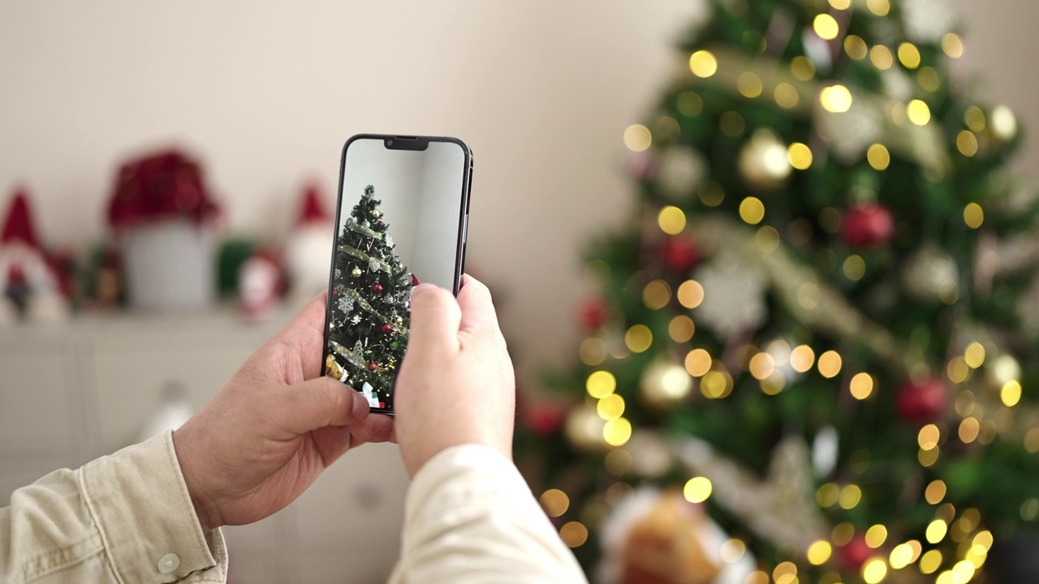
From this photo, how wide is the white flower pot (metres)? Leave out the unit.
0.134
What's the end-to-end length of the smartphone located at <390, 251> (metres)? Leave out the unit.
0.150
Width across the smartphone located at <390, 251>, please. Give it in metres. Leave out the unit.
0.076
Ranking the shirt cuff located at <151, 517> and the santa figurine located at <310, 247> by distance from the camera, which comes out farther?
santa figurine
What is the Euclidean distance between the smartphone located at <390, 251> and the white flower pot located at <169, 266> (metres)? Leave out the unit.
1.017
The smartphone located at <390, 251> or the white flower pot, which one's closer?
smartphone
